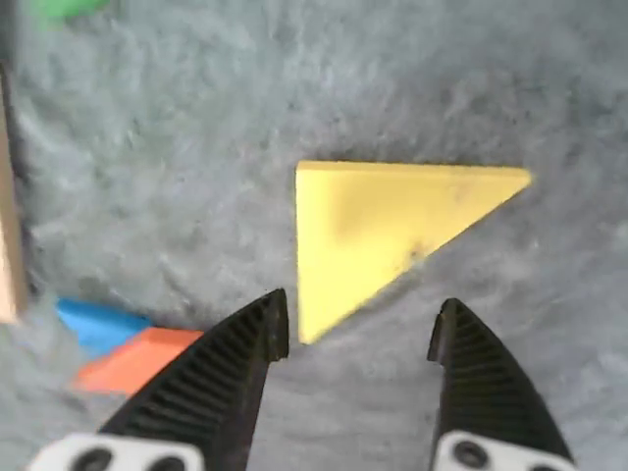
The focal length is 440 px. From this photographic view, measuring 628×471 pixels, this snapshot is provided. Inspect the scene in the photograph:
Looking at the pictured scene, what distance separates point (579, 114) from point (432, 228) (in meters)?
0.057

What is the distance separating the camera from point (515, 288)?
16.7 centimetres

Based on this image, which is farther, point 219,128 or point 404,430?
point 404,430

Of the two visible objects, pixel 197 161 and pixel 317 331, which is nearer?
pixel 197 161

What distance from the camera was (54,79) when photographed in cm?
13.8

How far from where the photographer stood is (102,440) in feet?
0.244

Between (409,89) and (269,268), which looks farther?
(269,268)

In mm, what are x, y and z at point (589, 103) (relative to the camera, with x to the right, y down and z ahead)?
(86, -39, 138)

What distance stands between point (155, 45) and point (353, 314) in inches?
4.55

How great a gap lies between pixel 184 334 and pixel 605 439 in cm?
19.3

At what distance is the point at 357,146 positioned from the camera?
145 millimetres

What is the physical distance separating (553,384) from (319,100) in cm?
15.2

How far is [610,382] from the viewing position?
0.610 ft

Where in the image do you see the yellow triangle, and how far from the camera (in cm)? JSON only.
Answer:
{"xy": [383, 226], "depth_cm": 14.7}

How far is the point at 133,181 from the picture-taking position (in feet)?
0.500

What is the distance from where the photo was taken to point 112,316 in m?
0.173

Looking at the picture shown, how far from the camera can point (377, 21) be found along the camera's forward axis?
12.9 cm

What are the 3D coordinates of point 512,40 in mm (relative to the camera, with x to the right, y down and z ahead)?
(59, -55, 130)
